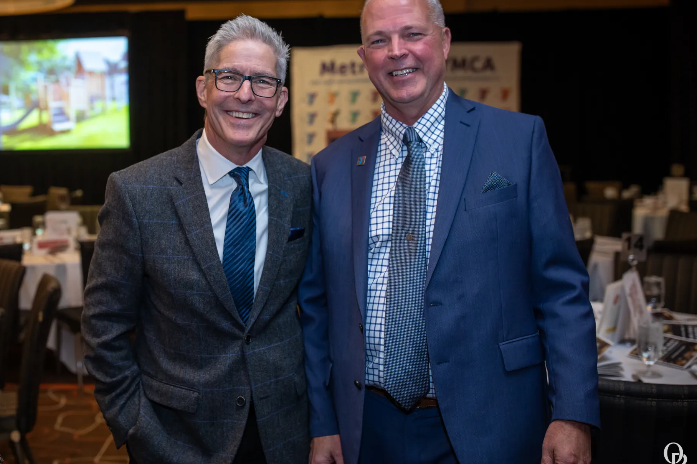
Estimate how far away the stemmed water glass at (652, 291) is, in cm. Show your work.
Endpoints: (653, 275), (653, 311)
True span ≈ 14.8 cm
Span in pixels = 311 - 275 = 36 px
Focal length ≈ 720 px
Depth = focal length · true span / span in pixels = 720 · 14.8 / 36 = 296.0 cm
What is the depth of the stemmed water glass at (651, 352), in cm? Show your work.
Endpoints: (651, 320), (648, 377)
True span ≈ 19.0 cm
Span in pixels = √((651 - 648)² + (377 - 320)²) = 57 px
Depth = focal length · true span / span in pixels = 720 · 19.0 / 57 = 240.0 cm
